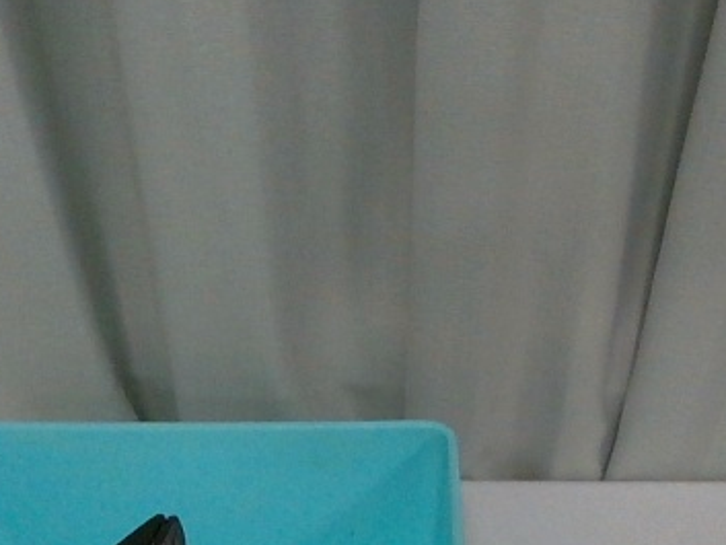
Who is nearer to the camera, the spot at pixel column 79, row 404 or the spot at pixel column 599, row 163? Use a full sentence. The nearer to the camera, of the spot at pixel column 79, row 404 and the spot at pixel column 599, row 163, is the spot at pixel column 599, row 163.
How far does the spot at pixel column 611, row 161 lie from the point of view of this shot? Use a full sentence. The distance between the lens and the spot at pixel column 611, row 161 is 37.6 centimeters.
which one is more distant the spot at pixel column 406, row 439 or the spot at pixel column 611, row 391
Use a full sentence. Comparing how far the spot at pixel column 406, row 439 and the spot at pixel column 611, row 391 are from the camera, the farther is the spot at pixel column 611, row 391.
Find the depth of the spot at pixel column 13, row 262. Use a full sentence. The depth of the spot at pixel column 13, row 262 is 41.8 centimeters.
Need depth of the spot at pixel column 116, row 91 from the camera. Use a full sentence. The spot at pixel column 116, row 91 is at a depth of 39.7 centimeters.
